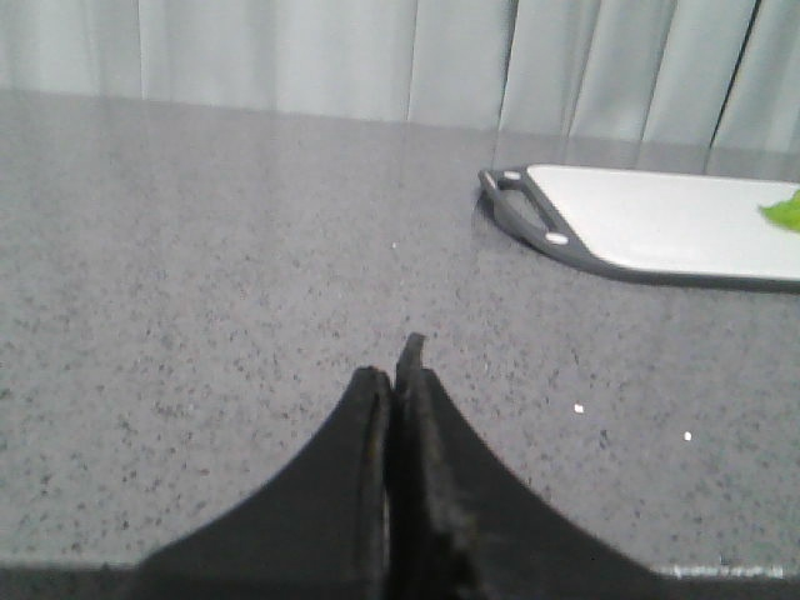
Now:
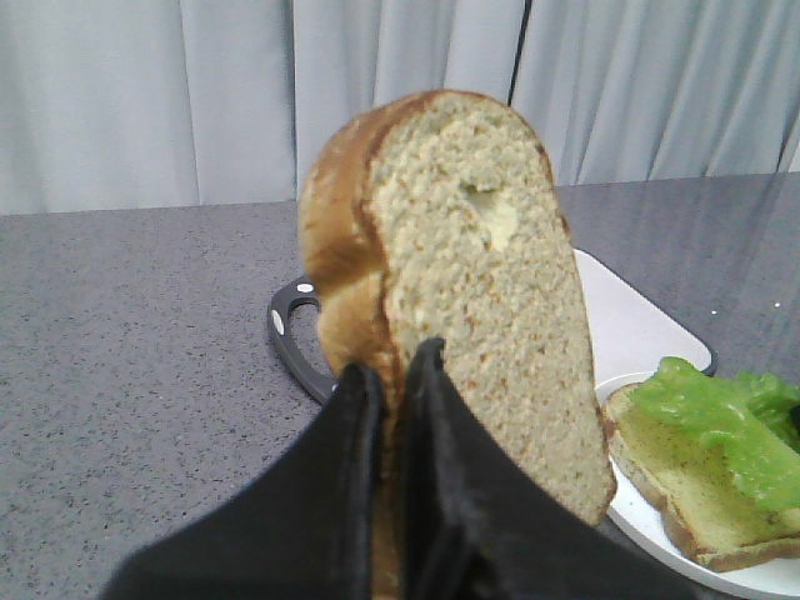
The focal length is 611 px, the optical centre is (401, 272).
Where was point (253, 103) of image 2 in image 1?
[474, 22]
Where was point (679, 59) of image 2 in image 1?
out of view
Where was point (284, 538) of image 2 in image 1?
on the gripper
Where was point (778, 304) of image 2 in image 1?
out of view
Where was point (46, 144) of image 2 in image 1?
[287, 47]
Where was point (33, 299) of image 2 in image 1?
[264, 154]
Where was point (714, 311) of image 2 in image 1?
out of view
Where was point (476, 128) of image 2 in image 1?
out of view
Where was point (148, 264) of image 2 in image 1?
[361, 149]
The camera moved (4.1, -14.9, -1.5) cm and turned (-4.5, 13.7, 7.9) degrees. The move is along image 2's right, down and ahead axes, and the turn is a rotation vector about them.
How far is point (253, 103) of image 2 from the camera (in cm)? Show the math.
In image 1: (474, 22)
Lens distortion: small
With the camera's turn undone = (474, 22) rotated by (4.5, -13.7, -7.9) degrees = (287, -36)
Parallax in y = -36 - 103 = -139 px
Pixels from centre = -36 - 272 = -308 px
Depth = (focal length * move down - pixels from centre * move ahead) / parallax = (611 * (-14.9) - (-308) * (-1.5)) / (-139) = (-9103.9 - 462) / (-139) = -9565.9 / (-139) = 68.8 cm
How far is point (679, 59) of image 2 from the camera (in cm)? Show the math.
In image 1: out of view, so can't triangulate
Estimated depth: about 85.8 cm
